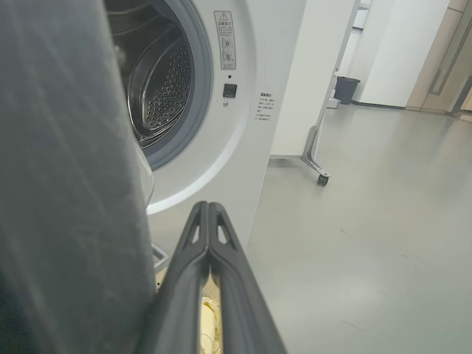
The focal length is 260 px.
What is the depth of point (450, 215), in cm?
111.5
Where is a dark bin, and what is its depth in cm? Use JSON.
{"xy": [346, 84], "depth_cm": 300.7}
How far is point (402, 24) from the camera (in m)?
2.72
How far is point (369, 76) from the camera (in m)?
2.97
